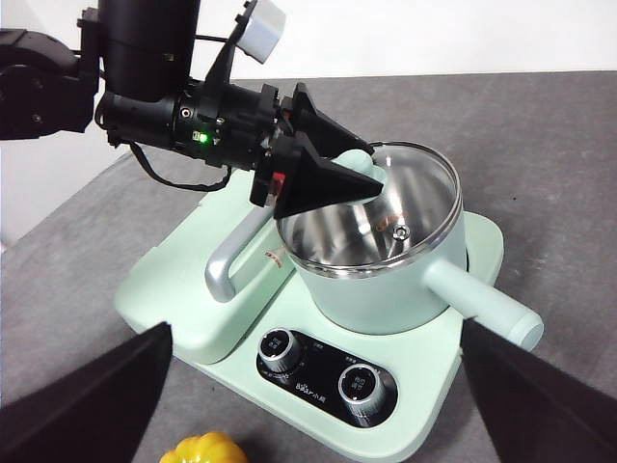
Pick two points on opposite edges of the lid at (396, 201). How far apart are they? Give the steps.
Physical size ≈ 14.4 cm
Endpoints: (310, 270), (447, 161)
Size in the image = √((447 - 310)² + (270 - 161)²) = 175 px
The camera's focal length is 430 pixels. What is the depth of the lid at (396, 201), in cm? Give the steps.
Distance from the camera = focal length × physical size / size in the image = 430 × 14.4 / 175 = 35.4 cm
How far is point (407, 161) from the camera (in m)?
0.382
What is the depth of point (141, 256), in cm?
65.4
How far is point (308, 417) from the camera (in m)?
0.340
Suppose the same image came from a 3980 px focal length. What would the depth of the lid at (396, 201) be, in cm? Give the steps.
Distance from the camera = focal length × physical size / size in the image = 3980 × 14.4 / 175 = 327.5 cm
